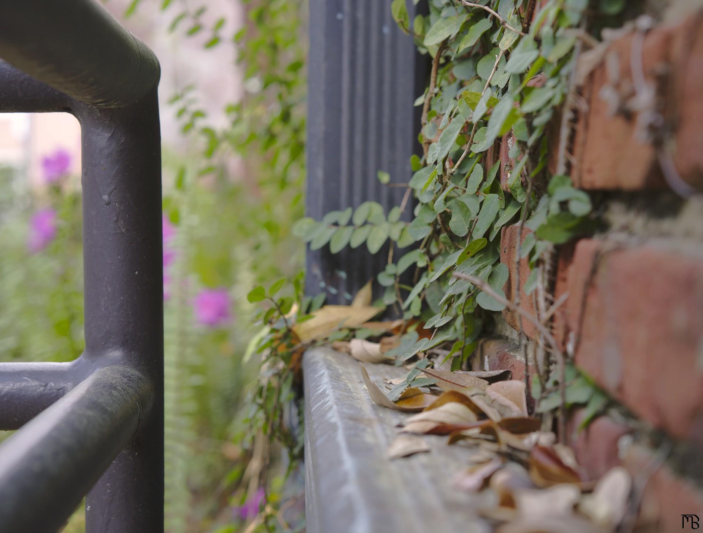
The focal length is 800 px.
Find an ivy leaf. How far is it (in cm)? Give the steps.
Pixel: (496, 286)
Endpoints: (487, 309), (502, 264)
Size in pixels = √((502 − 487)² + (309 − 264)²) = 47 px
True size ≈ 4.5 cm
Distance = focal length × true size ÷ size in pixels = 800 × 4.5 ÷ 47 = 76.6 cm
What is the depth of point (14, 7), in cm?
53.1
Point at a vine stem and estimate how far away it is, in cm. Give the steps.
Pixel: (539, 328)
Endpoints: (459, 272), (564, 439)
Size in pixels = √((564 − 459)² + (439 − 272)²) = 197 px
True size ≈ 15.2 cm
Distance = focal length × true size ÷ size in pixels = 800 × 15.2 ÷ 197 = 61.7 cm
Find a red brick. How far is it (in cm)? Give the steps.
Pixel: (595, 443)
Endpoints: (584, 409), (602, 475)
Size in pixels = √((602 − 584)² + (475 − 409)²) = 68 px
True size ≈ 4.9 cm
Distance = focal length × true size ÷ size in pixels = 800 × 4.9 ÷ 68 = 57.6 cm
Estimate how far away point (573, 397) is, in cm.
59.9
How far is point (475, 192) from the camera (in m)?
0.807
